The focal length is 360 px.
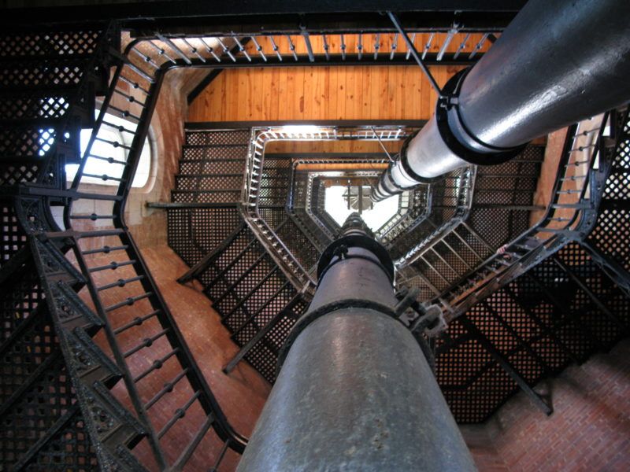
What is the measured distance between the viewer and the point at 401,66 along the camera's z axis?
27.8 ft

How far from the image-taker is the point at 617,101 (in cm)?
106

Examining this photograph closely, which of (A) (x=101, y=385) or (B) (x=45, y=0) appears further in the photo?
(B) (x=45, y=0)

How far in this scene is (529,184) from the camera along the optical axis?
8930 millimetres

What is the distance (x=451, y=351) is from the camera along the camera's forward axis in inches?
220

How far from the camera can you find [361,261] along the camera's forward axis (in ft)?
8.62

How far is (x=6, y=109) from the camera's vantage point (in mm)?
3295

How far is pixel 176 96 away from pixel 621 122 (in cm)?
765

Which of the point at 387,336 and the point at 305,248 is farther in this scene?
the point at 305,248

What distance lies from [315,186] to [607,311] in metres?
12.9

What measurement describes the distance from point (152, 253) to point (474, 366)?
5.94 metres

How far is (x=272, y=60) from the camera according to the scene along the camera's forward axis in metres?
4.46

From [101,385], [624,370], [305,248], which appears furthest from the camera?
[305,248]

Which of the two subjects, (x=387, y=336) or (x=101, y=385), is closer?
(x=387, y=336)

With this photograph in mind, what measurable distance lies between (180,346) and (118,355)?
108cm

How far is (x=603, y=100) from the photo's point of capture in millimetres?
1046

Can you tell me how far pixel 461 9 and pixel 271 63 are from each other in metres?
2.26

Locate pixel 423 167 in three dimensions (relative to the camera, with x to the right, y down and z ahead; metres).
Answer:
(1.07, -0.67, 3.54)

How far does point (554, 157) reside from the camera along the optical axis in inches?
319

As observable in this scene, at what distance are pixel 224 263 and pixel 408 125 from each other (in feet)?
16.2

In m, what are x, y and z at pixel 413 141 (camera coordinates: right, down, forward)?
(1.02, -0.99, 3.74)

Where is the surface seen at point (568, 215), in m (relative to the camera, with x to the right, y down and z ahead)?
(5.75, -0.47, 8.16)

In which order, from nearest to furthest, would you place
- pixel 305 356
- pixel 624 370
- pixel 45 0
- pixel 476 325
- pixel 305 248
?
pixel 305 356 < pixel 45 0 < pixel 624 370 < pixel 476 325 < pixel 305 248
